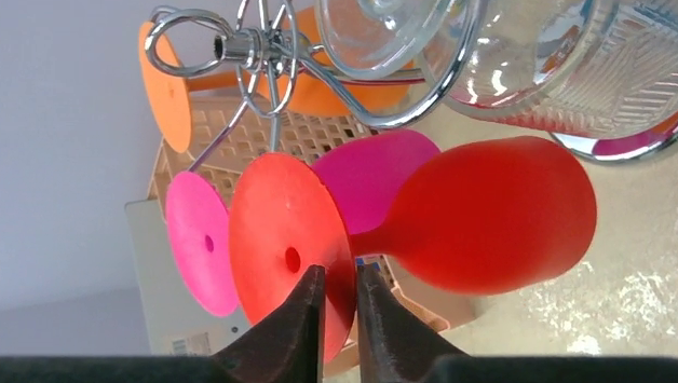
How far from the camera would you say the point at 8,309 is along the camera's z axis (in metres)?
0.901

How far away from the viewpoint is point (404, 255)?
6.99 inches

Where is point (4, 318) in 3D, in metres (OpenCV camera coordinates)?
(-0.654, 0.249, 0.903)

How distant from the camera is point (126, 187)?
684 mm

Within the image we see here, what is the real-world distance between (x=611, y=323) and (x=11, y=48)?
1.945ft

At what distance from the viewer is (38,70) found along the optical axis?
46.3cm

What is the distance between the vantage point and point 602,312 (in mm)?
409

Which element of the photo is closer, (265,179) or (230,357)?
(230,357)

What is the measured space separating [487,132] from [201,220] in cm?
35.6

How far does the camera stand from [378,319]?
0.309 ft

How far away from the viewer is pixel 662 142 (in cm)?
35.2

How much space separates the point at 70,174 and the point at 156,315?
21.4 cm

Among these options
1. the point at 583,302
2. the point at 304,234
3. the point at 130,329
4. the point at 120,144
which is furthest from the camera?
the point at 130,329

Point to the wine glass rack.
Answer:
(253, 44)

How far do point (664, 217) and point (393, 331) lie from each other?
0.371m

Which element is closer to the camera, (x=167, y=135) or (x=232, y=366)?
(x=232, y=366)

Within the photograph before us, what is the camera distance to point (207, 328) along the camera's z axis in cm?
62.8

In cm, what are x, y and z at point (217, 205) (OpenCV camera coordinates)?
(-5.7, 0.7, 22.1)

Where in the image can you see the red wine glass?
(496, 217)
